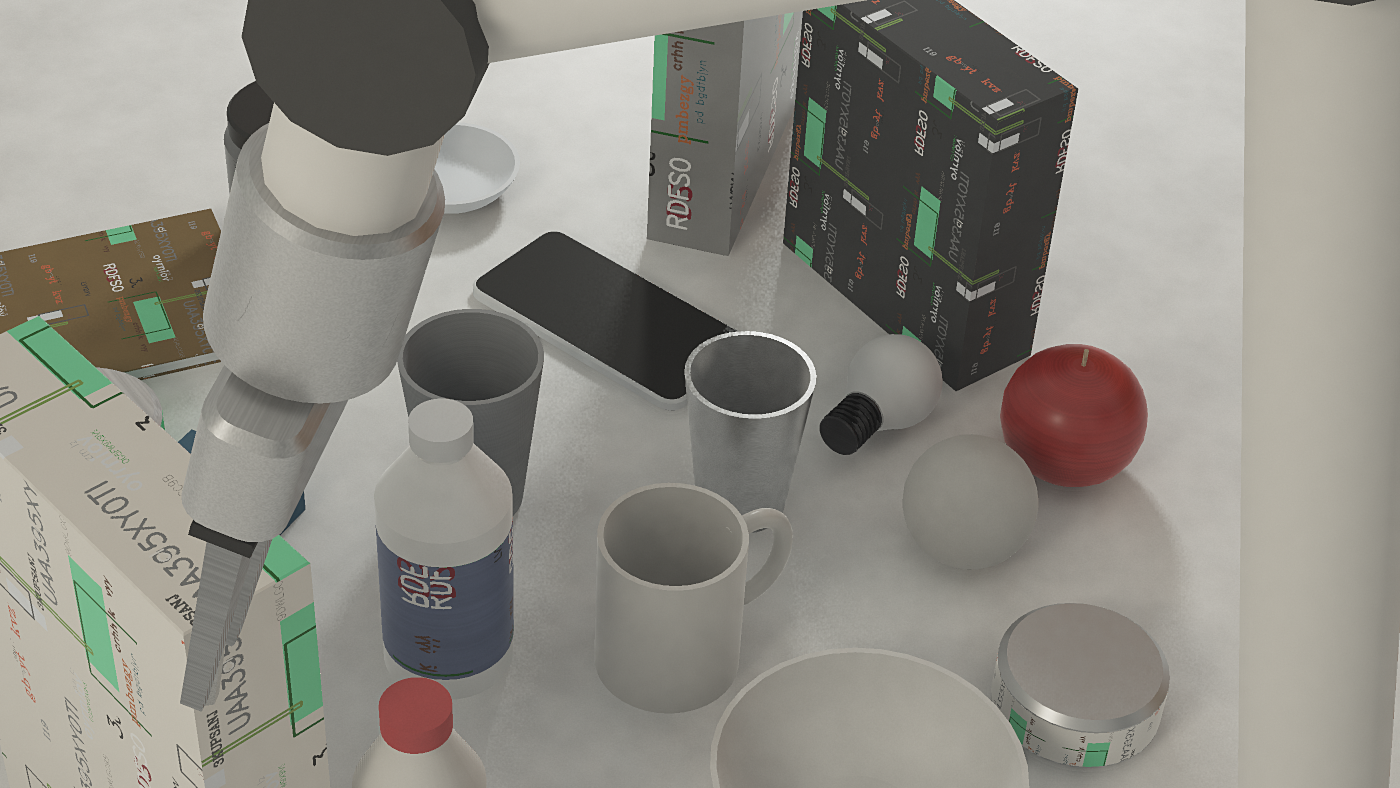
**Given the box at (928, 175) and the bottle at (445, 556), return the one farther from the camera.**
The box

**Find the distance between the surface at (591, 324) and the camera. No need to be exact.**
1.4 meters

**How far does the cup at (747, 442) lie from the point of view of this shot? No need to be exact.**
1.2 meters

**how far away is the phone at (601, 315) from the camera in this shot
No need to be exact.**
1.4 meters

